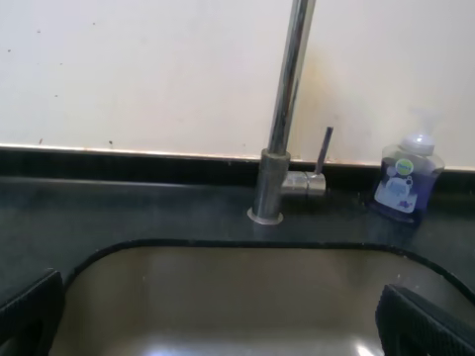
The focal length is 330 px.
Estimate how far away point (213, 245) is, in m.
0.363
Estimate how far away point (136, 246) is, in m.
0.355
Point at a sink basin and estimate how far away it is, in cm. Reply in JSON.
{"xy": [163, 301], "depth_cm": 35.5}
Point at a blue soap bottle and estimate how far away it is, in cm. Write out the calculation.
Pixel: (412, 167)
Edge pixels: (389, 216), (424, 134)
Span in the image = sqrt((424 - 389)**2 + (216 - 134)**2) = 89 px
Actual span ~ 12.5 cm
Distance = focal length * actual span / span in the image = 330 * 12.5 / 89 = 46.3 cm
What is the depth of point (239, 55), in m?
0.440
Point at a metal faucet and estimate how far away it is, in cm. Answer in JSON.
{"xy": [279, 182], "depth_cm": 40.3}
